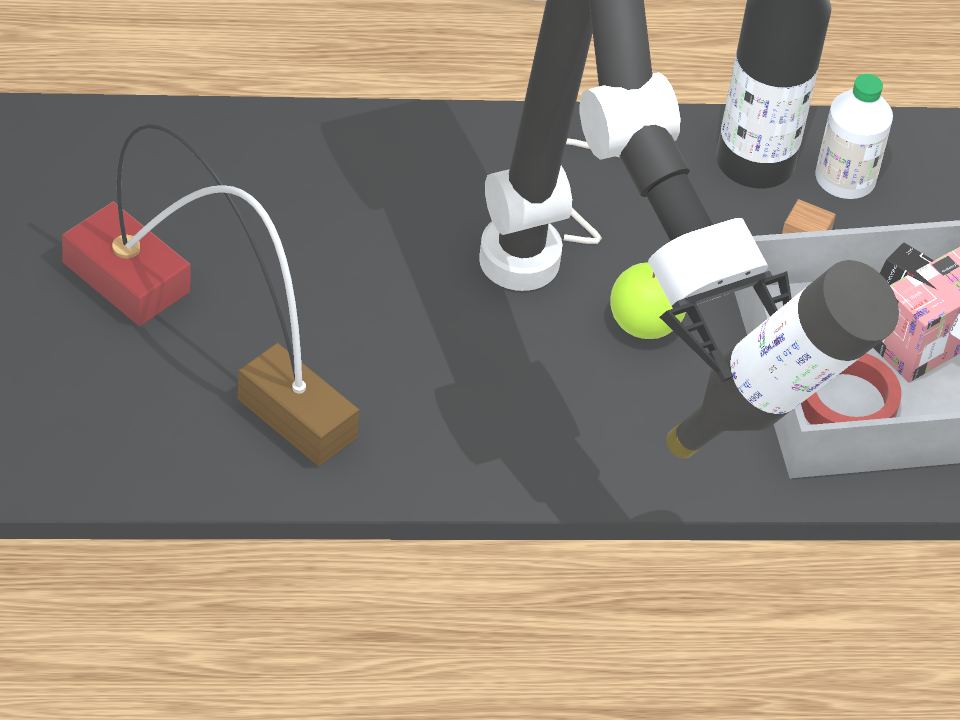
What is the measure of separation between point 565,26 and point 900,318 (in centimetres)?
50.0

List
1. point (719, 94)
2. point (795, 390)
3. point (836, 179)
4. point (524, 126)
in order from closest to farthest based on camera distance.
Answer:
point (795, 390)
point (524, 126)
point (836, 179)
point (719, 94)

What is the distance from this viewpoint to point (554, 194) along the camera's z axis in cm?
327.1

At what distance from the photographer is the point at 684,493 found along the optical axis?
10.478ft

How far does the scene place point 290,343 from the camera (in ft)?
10.369

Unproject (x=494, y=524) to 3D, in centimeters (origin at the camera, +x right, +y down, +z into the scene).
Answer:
(1.4, 16.2, 315.2)

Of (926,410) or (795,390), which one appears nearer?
(795,390)

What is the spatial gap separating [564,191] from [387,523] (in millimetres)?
399

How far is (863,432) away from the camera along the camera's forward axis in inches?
125.16

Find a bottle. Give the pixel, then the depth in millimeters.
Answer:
[793, 354], 2741 millimeters

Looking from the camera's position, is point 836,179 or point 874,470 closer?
point 874,470

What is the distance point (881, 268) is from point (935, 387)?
6.18 inches

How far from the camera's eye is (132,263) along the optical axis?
3.266m

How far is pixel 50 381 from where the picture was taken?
321.8cm

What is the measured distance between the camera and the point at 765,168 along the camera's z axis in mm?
3448

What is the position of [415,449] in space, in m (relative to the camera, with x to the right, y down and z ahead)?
(-0.064, 0.089, 3.201)

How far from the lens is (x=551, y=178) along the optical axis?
3.239 metres

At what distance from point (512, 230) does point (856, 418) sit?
398mm
